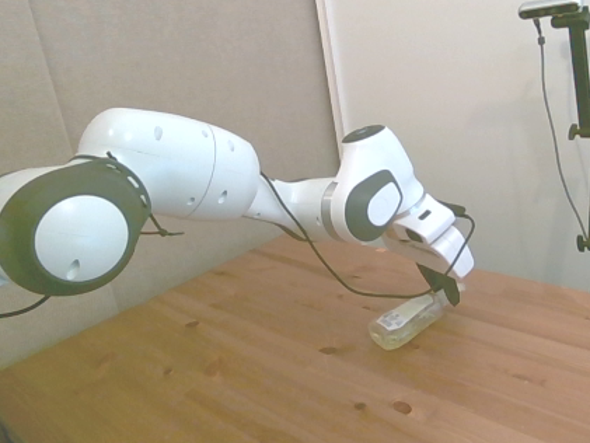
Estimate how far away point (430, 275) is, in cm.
92.8
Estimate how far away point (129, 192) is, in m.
0.477
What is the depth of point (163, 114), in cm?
55.8
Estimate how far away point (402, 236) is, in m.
0.837
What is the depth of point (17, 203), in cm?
41.7
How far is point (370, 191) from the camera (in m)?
0.741
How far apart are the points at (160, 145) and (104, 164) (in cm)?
6.4
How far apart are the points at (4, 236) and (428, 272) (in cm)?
64.6
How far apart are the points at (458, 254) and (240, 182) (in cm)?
36.4
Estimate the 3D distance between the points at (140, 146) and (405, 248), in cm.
50.9
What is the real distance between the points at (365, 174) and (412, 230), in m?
0.118
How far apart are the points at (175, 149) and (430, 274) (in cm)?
52.2
